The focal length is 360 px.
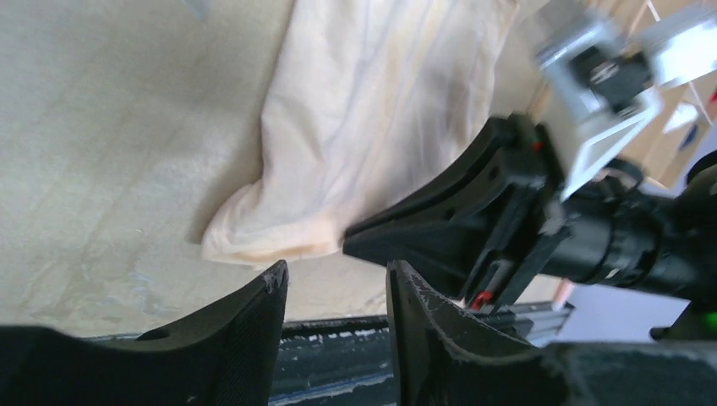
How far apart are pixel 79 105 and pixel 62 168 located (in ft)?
0.092

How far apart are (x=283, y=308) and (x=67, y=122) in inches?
4.55

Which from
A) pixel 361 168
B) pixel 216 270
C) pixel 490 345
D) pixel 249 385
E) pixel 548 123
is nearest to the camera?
pixel 490 345

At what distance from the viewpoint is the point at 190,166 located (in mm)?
181

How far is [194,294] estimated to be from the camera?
21.6 cm

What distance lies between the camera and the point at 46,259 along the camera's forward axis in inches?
6.41

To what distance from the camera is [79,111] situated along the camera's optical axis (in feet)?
0.478

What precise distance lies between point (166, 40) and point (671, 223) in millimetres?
245

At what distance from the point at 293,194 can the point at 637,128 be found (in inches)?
6.61

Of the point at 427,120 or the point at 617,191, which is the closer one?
the point at 617,191

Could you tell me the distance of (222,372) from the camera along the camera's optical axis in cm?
7.8

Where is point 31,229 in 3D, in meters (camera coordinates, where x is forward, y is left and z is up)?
(0.154, 0.143, -0.010)

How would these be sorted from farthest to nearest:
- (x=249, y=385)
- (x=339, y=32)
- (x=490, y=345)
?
(x=339, y=32)
(x=249, y=385)
(x=490, y=345)

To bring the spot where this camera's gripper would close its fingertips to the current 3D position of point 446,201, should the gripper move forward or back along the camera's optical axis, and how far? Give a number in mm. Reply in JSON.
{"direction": "forward", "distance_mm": 50}

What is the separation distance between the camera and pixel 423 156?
0.278 metres

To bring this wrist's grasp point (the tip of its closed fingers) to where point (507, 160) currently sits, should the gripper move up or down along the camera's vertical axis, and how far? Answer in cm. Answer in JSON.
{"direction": "up", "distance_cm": 4.6}

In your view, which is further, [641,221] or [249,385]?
[641,221]

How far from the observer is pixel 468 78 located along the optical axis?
26.9 centimetres

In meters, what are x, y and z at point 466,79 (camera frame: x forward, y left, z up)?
(0.268, -0.076, 0.094)

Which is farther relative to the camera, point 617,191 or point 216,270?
point 216,270

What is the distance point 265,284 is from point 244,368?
0.089 ft

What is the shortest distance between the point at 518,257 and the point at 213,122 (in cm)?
16.6

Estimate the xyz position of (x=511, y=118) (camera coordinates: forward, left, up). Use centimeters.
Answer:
(19.2, -7.8, 4.7)

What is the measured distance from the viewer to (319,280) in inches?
10.77

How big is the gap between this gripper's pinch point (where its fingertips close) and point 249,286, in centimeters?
4.5

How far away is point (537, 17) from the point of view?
0.151m

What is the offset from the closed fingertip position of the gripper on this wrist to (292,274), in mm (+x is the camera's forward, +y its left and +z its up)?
(107, 43, -23)
